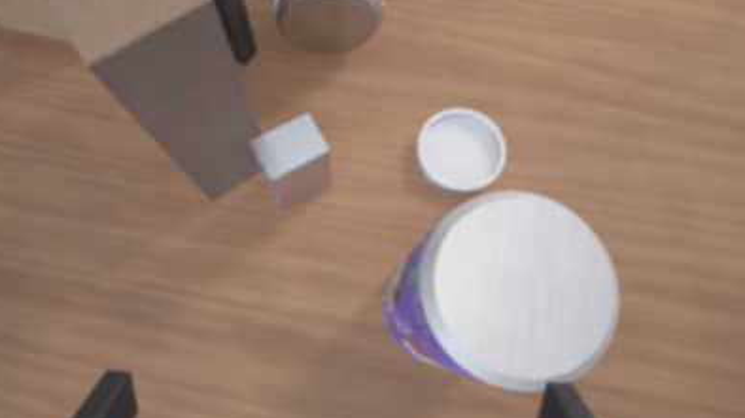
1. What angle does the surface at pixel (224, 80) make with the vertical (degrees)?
0°
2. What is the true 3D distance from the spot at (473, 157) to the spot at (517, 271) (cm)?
15.1 centimetres
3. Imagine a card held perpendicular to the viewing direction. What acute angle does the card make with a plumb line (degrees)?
74°
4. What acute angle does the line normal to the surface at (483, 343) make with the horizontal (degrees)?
90°
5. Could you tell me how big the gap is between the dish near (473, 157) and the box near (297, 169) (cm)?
5.7 centimetres
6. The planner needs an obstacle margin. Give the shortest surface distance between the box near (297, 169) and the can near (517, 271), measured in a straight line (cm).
6.4 centimetres
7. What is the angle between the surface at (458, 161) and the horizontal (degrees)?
0°
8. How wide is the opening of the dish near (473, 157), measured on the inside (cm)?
4.9 centimetres
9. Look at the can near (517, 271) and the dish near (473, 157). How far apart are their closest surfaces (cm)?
3.7 centimetres
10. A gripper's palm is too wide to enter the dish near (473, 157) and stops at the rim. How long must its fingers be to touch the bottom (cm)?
0.7 centimetres
